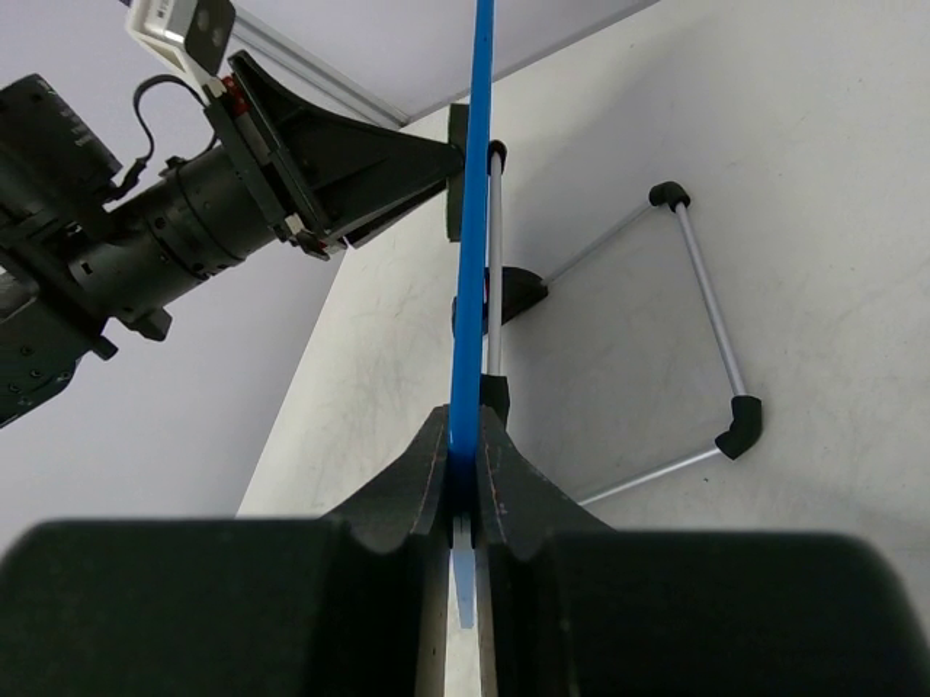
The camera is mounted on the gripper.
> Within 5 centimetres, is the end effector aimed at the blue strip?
Yes.
